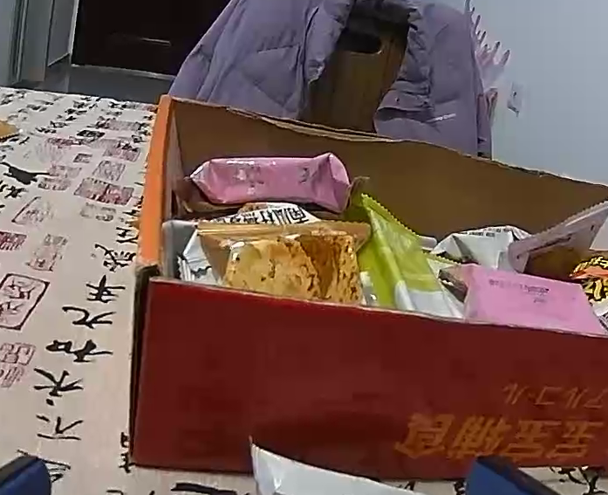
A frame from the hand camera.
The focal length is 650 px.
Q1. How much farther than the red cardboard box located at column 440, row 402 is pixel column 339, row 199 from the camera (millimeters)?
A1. 103

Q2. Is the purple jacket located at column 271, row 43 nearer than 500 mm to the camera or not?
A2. no

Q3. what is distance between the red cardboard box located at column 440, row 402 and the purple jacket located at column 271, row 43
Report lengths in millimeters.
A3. 1039

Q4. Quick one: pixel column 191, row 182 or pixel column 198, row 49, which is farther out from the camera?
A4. pixel column 198, row 49

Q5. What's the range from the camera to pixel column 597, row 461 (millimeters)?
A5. 235

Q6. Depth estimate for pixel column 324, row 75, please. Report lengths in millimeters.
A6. 1211

